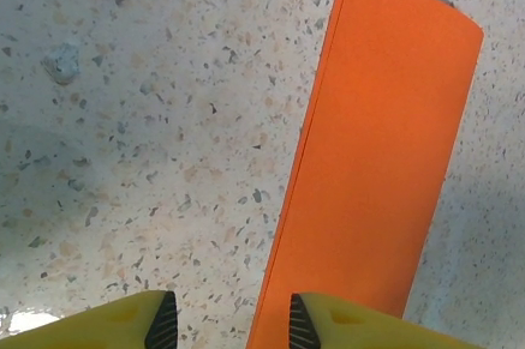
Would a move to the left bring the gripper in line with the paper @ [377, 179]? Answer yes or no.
no
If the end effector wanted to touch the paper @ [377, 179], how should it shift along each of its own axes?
5.8 centimetres right, then 2.6 centimetres down, then 9.4 centimetres forward
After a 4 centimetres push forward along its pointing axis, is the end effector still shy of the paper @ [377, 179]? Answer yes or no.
yes
